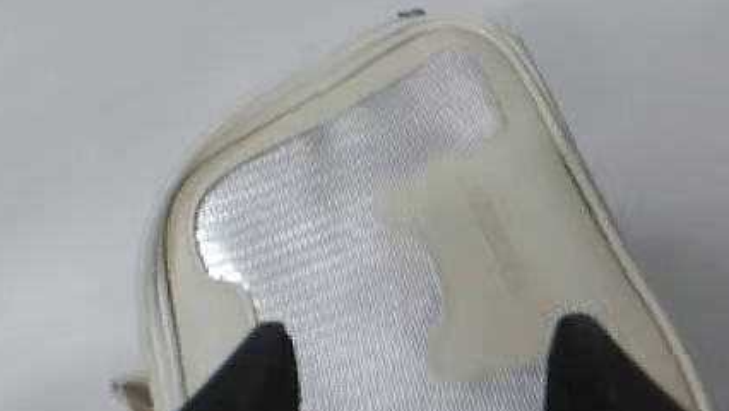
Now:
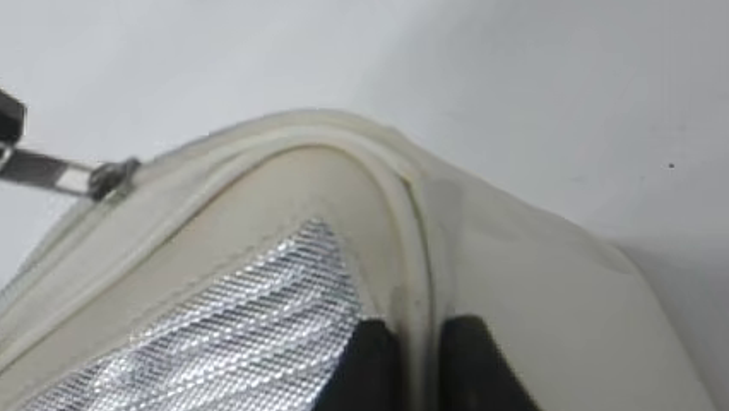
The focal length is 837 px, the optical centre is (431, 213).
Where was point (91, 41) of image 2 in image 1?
[101, 67]
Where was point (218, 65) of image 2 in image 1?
[221, 87]
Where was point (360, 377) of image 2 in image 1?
on the gripper
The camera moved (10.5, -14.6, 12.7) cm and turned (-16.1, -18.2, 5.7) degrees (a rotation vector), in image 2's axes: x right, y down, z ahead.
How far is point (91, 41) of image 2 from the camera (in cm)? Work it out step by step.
In image 1: (101, 67)
Lens distortion: small
With the camera's turn undone = (101, 67) rotated by (16.1, 18.2, -5.7) degrees = (344, -153)
Parallax in x = 344 - 91 = 253 px
Pixels from centre = 344 - 431 = -87 px
Depth = (focal length * move right - pixels from centre * move ahead) / parallax = (837 * 10.5 - (-87) * 12.7) / 253 = (8788.5 - (-1104.9)) / 253 = 9893.4 / 253 = 39.1 cm
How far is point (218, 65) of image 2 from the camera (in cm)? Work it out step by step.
In image 1: (221, 87)
Lens distortion: small
With the camera's turn undone = (221, 87) rotated by (16.1, 18.2, -5.7) degrees = (462, -154)
Parallax in x = 462 - 218 = 244 px
Pixels from centre = 462 - 431 = 31 px
Depth = (focal length * move right - pixels from centre * move ahead) / parallax = (837 * 10.5 - 31 * 12.7) / 244 = (8788.5 - 393.7) / 244 = 8394.8 / 244 = 34.4 cm
